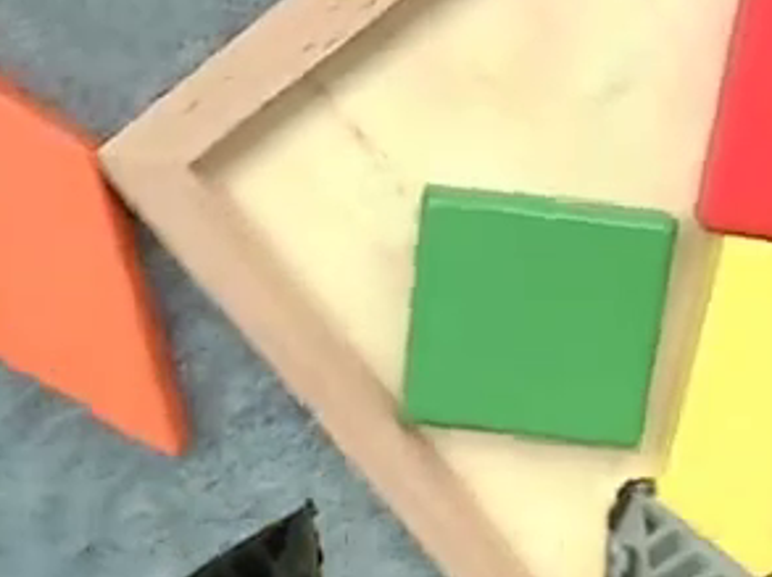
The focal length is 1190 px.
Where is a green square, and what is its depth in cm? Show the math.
Location: (536, 299)
Edge pixels: (412, 301), (656, 331)
Span in pixels = sqrt((656 - 412)^2 + (331 - 301)^2) = 246 px
True span ≈ 3.5 cm
Distance = focal length * true span / span in pixels = 1190 * 3.5 / 246 = 16.9 cm
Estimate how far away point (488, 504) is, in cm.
18.6
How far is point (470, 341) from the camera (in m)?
0.17
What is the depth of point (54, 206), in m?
0.17
